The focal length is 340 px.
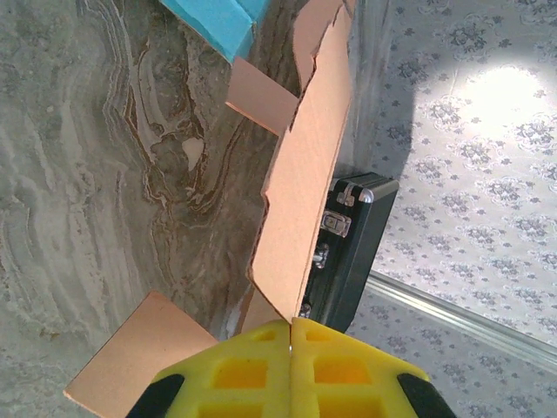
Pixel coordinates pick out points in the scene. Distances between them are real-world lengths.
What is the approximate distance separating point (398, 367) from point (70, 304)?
17.6 cm

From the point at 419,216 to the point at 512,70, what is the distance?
1.062 feet

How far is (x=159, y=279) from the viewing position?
0.234 m

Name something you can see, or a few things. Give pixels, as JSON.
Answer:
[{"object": "paper box", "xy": [305, 173]}]

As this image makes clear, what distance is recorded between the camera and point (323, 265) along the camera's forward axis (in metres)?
0.461

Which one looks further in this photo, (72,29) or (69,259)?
(69,259)

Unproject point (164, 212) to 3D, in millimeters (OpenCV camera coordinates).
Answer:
(-75, 2, 215)

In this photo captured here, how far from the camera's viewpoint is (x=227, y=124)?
24.0 cm

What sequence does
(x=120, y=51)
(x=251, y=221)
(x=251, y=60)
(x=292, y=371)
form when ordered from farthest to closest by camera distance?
(x=251, y=221), (x=251, y=60), (x=120, y=51), (x=292, y=371)

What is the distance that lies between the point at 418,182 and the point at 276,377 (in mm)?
666

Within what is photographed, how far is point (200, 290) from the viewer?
28.3 cm

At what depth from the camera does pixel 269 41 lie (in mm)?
248

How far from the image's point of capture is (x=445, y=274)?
2.579ft

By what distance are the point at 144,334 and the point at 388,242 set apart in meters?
0.750

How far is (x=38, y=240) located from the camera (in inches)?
5.98

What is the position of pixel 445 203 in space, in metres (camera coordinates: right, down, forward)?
(0.318, -0.012, 0.665)

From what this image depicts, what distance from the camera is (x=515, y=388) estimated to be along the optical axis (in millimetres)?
719

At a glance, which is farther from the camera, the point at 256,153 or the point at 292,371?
the point at 256,153
